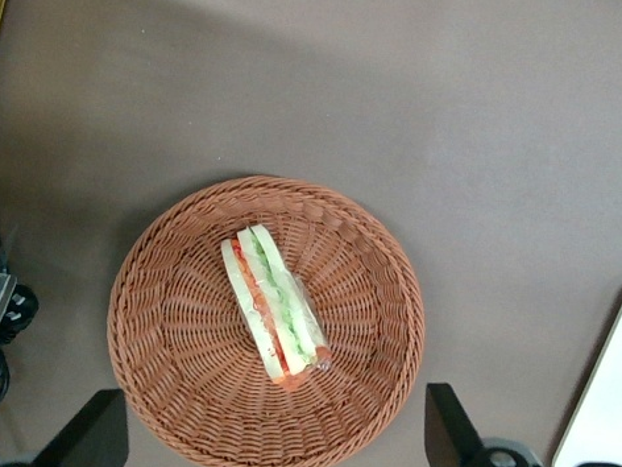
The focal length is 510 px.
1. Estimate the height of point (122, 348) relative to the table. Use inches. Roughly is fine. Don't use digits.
Two inches
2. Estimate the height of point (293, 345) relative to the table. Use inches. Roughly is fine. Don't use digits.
Five inches
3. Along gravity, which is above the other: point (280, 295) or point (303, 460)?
Point (280, 295)
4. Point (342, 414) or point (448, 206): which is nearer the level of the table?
Point (448, 206)
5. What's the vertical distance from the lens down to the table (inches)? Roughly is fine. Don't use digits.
Twenty-one inches
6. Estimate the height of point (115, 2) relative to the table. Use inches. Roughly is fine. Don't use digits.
Zero inches
